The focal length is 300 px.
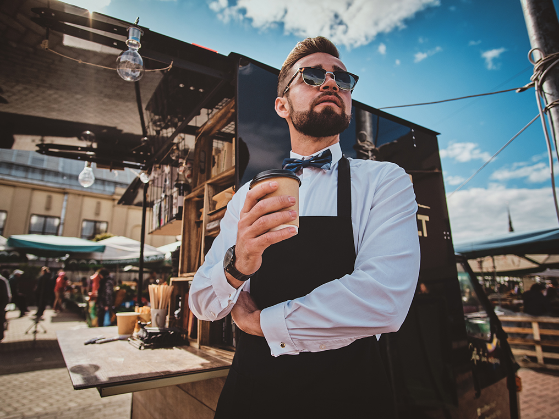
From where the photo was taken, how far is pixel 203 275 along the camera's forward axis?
51.2 inches

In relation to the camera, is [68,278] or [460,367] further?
[68,278]

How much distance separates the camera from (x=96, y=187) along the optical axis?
2564 centimetres

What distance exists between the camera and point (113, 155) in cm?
432

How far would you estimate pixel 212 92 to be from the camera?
2.51 meters

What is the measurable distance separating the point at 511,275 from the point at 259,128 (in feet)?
48.8

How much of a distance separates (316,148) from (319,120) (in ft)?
0.48

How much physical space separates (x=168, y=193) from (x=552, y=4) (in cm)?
420

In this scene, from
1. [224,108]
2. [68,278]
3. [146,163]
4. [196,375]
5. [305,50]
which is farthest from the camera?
[68,278]

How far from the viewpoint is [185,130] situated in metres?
3.29

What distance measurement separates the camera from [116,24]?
1.99m

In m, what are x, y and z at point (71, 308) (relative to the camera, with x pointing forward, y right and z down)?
(13.63, -9.73, 4.62)

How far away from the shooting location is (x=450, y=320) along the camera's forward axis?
103 inches

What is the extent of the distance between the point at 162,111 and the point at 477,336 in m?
4.05

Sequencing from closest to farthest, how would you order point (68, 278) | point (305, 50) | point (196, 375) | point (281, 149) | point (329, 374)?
point (329, 374) < point (305, 50) < point (196, 375) < point (281, 149) < point (68, 278)

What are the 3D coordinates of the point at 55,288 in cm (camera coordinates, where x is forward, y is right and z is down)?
(1249, -965, 342)

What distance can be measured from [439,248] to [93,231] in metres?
26.7

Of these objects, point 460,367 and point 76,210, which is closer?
point 460,367

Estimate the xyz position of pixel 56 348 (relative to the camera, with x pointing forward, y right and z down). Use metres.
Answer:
(7.20, -5.52, 3.44)

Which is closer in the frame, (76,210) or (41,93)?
(41,93)

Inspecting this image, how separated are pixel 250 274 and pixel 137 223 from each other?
27230 mm

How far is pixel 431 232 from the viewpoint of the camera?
2807mm

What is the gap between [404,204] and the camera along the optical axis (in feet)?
4.03
